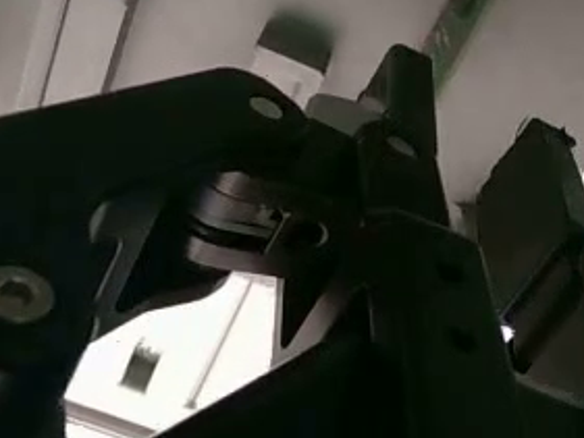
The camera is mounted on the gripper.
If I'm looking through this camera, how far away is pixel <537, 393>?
Estimated at 0.089 meters.
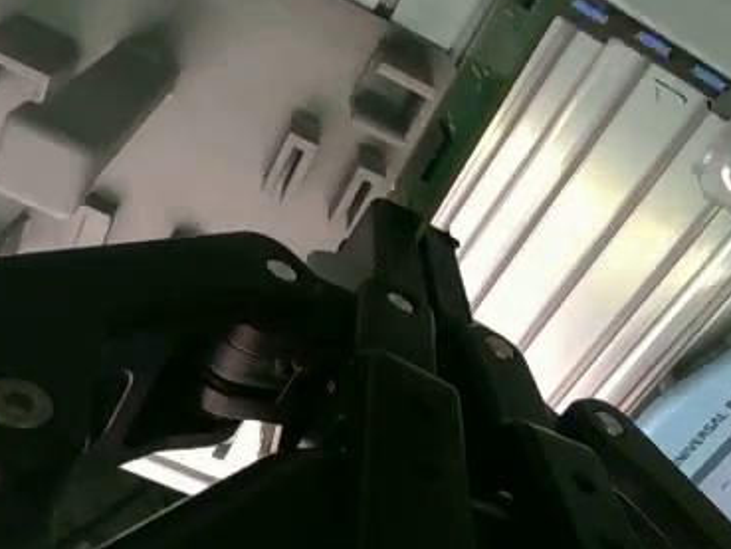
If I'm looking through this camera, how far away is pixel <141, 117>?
Estimated at 0.319 meters.
